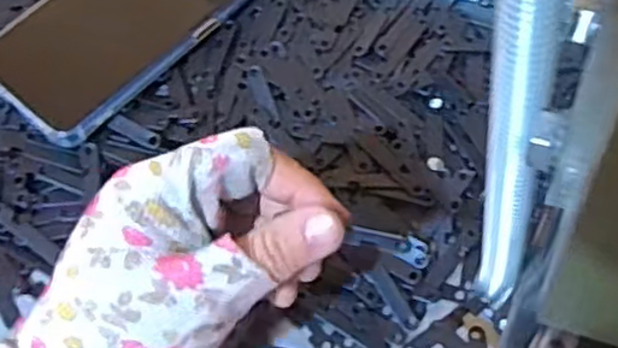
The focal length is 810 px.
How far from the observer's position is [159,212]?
10.99 inches

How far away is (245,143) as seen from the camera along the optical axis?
0.938 ft

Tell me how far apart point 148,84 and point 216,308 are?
19.7cm

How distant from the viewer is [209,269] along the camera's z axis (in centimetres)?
27.2

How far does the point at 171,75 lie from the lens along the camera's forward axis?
0.444 m

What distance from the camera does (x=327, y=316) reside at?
0.382m

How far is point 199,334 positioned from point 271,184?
0.057 m

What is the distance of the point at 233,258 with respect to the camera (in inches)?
10.82

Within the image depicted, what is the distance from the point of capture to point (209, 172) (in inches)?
11.00

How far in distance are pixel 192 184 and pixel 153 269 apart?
0.031 m

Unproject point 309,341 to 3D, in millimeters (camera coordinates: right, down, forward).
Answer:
(0, 79, 378)

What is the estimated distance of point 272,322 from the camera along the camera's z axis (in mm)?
388

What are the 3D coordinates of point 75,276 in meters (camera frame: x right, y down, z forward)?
(-0.077, 0.034, 0.275)

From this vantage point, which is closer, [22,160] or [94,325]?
[94,325]

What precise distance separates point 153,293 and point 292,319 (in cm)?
12.8

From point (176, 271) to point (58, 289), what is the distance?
0.042 m

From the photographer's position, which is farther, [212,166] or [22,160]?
[22,160]

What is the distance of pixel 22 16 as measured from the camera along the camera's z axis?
44.9 centimetres

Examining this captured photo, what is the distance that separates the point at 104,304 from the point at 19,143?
18.8 cm

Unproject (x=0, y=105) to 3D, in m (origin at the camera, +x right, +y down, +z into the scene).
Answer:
(-0.158, -0.035, 0.438)
